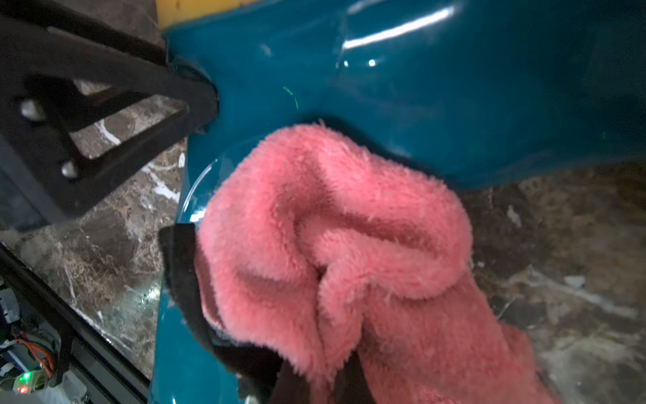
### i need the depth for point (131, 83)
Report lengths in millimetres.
89 mm

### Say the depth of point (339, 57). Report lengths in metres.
0.09 m

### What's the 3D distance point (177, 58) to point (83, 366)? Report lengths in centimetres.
31 cm

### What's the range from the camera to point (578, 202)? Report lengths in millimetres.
99 mm

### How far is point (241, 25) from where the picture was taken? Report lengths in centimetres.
10 cm

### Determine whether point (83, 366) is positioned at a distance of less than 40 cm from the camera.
Yes

